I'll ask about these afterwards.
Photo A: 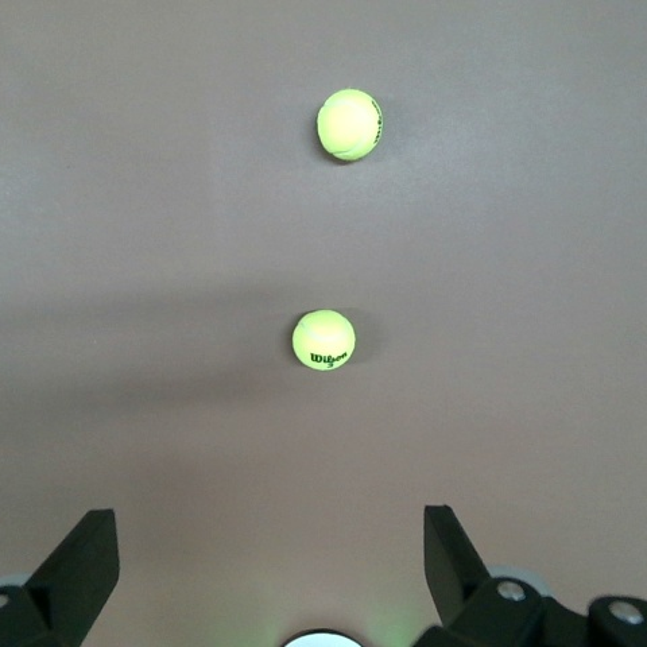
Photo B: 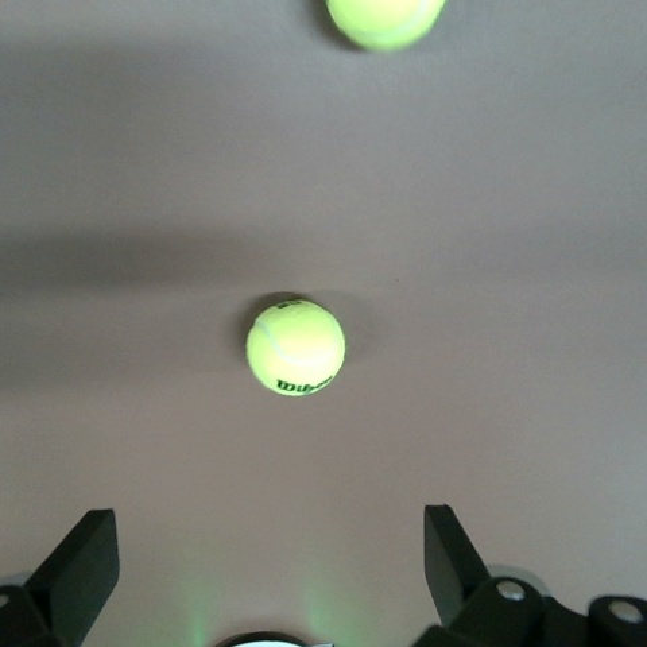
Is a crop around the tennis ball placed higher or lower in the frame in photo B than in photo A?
Lower
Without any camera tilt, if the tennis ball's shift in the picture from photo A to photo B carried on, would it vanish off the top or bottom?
Bottom
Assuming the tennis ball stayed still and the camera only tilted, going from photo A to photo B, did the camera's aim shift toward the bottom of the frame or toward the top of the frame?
Toward the top of the frame
